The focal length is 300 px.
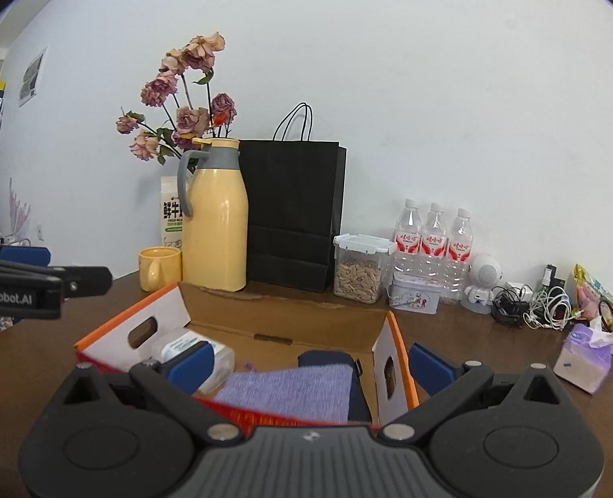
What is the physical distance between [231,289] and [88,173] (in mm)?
934

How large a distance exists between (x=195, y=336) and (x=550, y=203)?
2.687 ft

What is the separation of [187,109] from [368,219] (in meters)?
0.49

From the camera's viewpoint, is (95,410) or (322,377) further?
(322,377)

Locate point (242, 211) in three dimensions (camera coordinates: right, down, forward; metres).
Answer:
(-0.129, -0.076, 0.588)

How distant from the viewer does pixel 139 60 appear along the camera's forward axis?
2.715ft

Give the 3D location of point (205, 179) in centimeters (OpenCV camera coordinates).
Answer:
(-19.5, -13.6, 54.5)

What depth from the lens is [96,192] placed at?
38.50 inches

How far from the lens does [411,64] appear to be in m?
0.61

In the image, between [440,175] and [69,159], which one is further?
[69,159]

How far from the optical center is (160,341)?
30.9 centimetres

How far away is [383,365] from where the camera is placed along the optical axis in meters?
0.34

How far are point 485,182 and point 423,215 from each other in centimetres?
18.1

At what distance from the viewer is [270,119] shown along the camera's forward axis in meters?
0.74

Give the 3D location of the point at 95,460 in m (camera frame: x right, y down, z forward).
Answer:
(-0.041, 0.039, 0.035)

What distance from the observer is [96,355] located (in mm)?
245

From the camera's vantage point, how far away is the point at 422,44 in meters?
0.59

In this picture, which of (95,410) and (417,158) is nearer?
(95,410)

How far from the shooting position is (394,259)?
25.65 inches

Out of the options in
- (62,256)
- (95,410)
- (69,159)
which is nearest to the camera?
(95,410)

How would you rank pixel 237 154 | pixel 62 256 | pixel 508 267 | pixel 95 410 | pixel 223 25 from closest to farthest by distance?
pixel 95 410 → pixel 237 154 → pixel 508 267 → pixel 223 25 → pixel 62 256

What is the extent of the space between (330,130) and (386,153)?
148mm

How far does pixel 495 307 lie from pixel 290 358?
522mm
